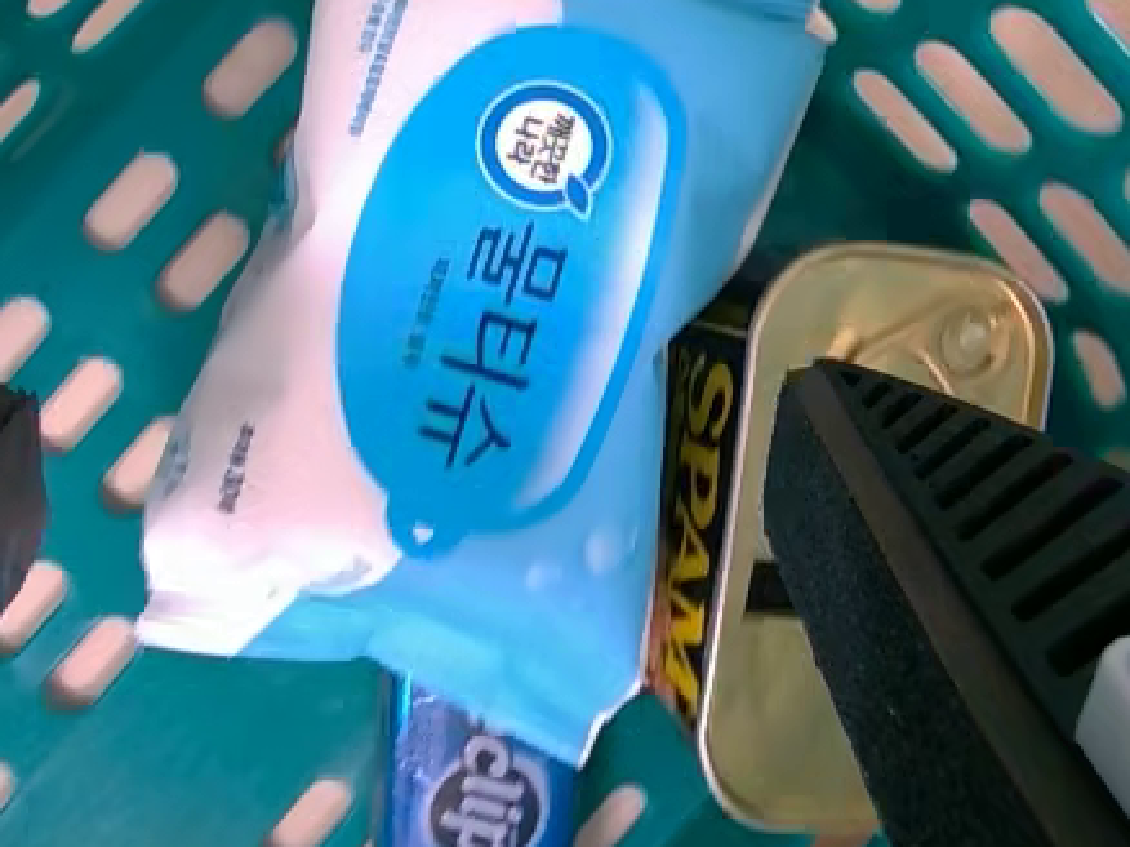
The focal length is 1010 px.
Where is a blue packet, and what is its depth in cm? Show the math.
Pixel: (475, 827)
Endpoints: (388, 812), (570, 825)
Size in pixels = sqrt((570 - 388)**2 + (825 - 812)**2) = 182 px
Actual size ~ 3.5 cm
Distance = focal length * actual size / size in pixels = 1010 * 3.5 / 182 = 19.4 cm
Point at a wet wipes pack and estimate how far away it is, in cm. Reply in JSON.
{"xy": [475, 275], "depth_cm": 14.9}
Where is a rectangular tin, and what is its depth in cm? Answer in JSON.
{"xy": [770, 711], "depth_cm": 17.0}
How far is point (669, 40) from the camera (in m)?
0.155
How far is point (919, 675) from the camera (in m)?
0.077
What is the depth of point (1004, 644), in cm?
7.2
